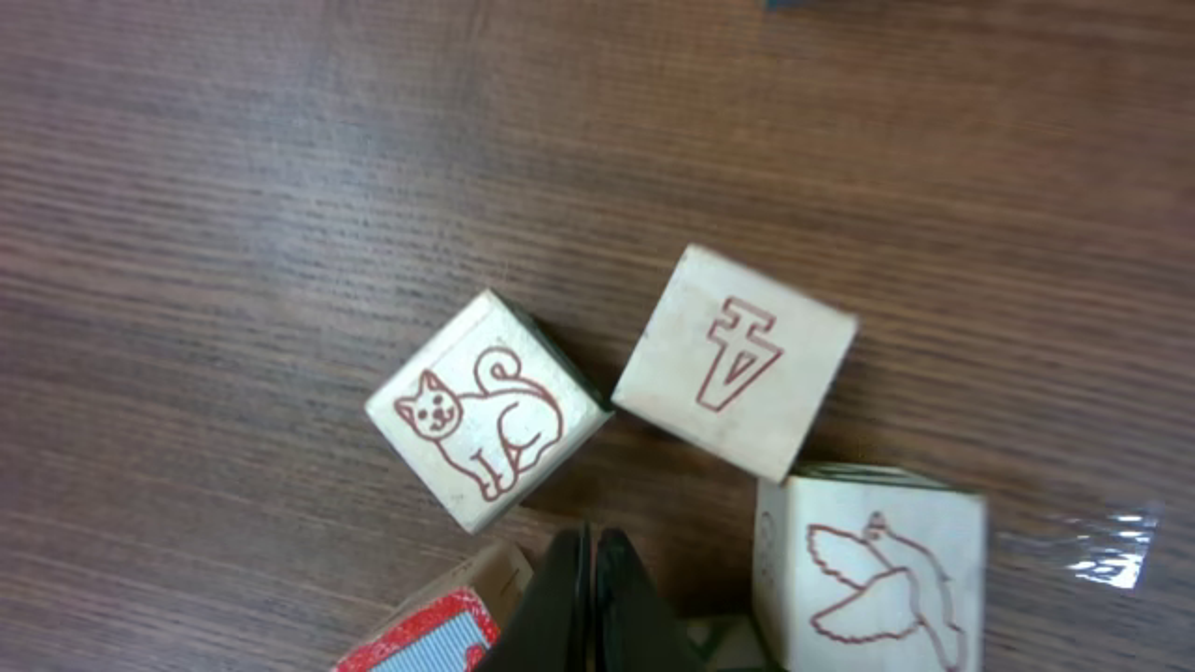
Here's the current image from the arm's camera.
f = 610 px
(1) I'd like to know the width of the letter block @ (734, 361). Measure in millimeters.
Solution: Around 30 mm
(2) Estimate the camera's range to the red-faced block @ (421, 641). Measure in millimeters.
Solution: Around 98 mm
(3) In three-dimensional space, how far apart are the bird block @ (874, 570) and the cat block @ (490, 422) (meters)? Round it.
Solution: Around 0.06 m
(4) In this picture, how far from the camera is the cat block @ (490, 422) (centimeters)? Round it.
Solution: Around 10 cm
